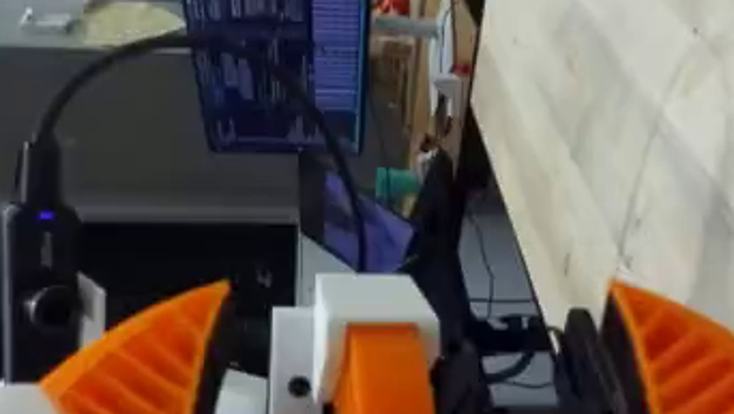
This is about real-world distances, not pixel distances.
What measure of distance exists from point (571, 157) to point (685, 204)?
18.2 cm

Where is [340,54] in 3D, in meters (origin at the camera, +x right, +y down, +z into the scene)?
(-0.041, -0.239, 1.265)

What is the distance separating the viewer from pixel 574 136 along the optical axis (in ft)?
1.823

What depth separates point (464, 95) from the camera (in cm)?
107.5

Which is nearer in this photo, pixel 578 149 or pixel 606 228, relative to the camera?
pixel 606 228

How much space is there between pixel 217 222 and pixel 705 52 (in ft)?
10.463

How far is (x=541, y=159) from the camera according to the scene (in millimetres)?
635

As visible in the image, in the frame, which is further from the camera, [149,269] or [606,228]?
[149,269]

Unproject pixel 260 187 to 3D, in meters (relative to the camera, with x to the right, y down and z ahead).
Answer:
(-0.440, -0.077, 3.311)

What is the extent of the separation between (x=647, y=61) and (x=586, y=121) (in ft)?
0.318

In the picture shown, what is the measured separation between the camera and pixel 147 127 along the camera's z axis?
314.9cm

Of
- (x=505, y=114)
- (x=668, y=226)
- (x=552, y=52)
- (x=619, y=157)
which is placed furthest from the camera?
(x=505, y=114)

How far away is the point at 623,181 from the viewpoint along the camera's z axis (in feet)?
1.510

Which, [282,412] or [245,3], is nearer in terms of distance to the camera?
[282,412]

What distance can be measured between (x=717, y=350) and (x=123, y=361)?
10.7 centimetres

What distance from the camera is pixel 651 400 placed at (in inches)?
4.99

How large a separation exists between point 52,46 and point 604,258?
2553 mm

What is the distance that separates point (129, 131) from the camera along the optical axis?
3164mm

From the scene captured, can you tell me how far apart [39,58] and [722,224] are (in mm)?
2704

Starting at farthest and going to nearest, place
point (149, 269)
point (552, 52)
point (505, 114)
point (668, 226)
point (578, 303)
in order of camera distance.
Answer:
point (149, 269), point (505, 114), point (552, 52), point (578, 303), point (668, 226)

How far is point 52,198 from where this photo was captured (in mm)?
315

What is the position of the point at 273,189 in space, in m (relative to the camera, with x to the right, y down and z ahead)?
(-0.387, -0.068, 3.314)

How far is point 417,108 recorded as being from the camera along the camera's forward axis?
5.055 feet
